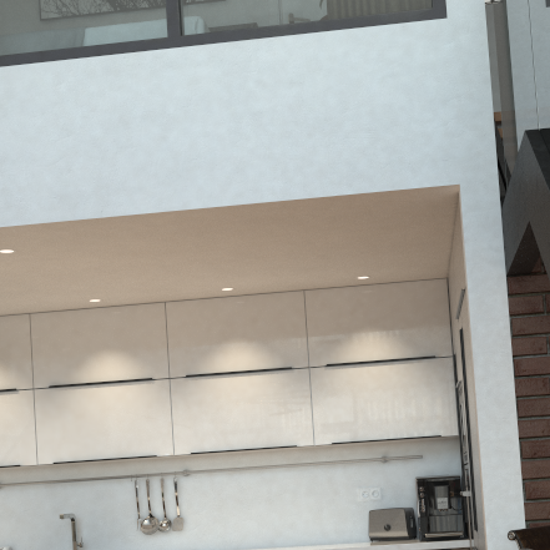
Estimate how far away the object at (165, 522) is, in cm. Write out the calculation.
Opposite edges: (149, 478), (149, 534)
Physical span: about 35.8 cm
Span in pixels = 534 - 478 = 56 px
Focal length: about 1110 px
Distance from the camera = focal length * physical span / span in pixels = 1110 * 35.8 / 56 = 709.6 cm
